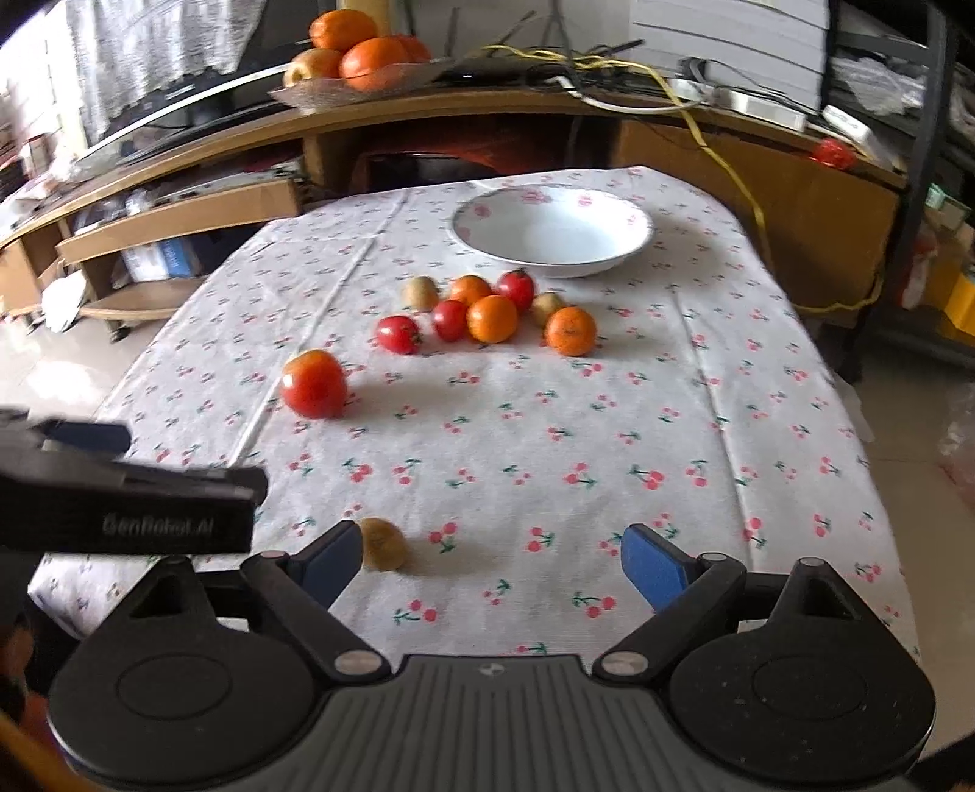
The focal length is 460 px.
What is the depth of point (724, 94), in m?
0.51
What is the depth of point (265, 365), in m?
0.31
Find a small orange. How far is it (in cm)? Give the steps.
Pixel: (570, 328)
Edges: (545, 327), (596, 334)
Size in pixels = √((596 − 545)² + (334 − 327)²) = 51 px
Real size ≈ 3.2 cm
Depth = focal length × real size ÷ size in pixels = 460 × 3.2 ÷ 51 = 28.9 cm
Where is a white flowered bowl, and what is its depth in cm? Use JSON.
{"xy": [546, 229], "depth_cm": 41.7}
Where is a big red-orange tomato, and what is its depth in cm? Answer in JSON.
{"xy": [312, 378], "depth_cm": 25.1}
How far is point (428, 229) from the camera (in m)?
0.45
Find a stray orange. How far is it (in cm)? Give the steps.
Pixel: (468, 290)
Edges: (451, 299), (485, 281)
Size in pixels = √((485 − 451)² + (299 − 281)²) = 38 px
Real size ≈ 2.8 cm
Depth = focal length × real size ÷ size in pixels = 460 × 2.8 ÷ 38 = 33.9 cm
